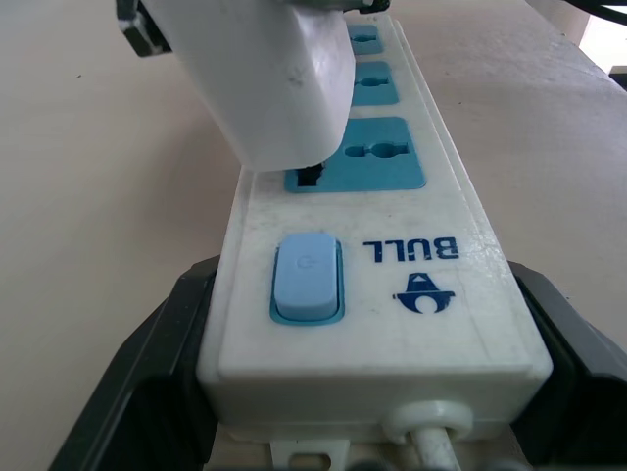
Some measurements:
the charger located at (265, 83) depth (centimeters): 6.6
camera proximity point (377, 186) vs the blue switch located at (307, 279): blue switch located at (307, 279)
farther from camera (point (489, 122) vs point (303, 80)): point (489, 122)
